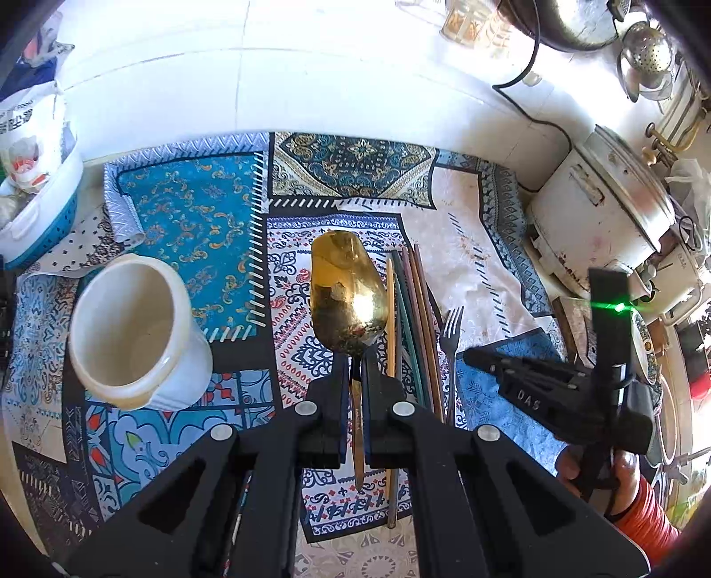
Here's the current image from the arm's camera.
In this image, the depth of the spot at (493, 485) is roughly 4.6 cm.
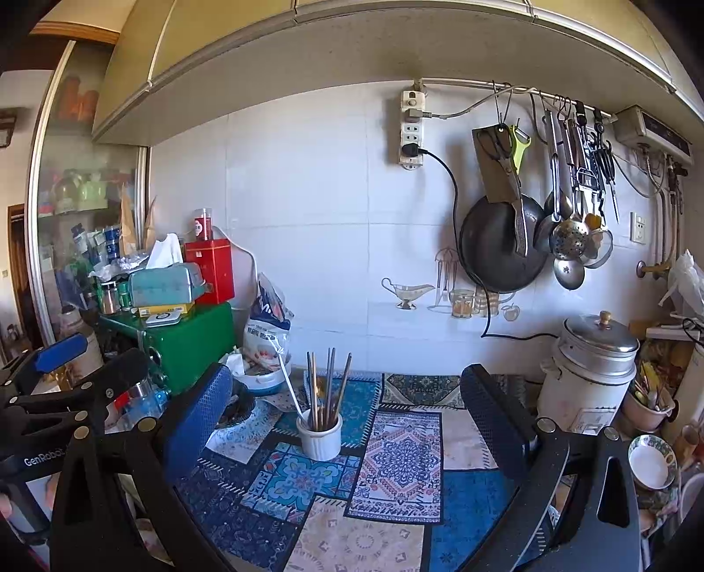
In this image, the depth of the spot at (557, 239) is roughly 46.0 cm.
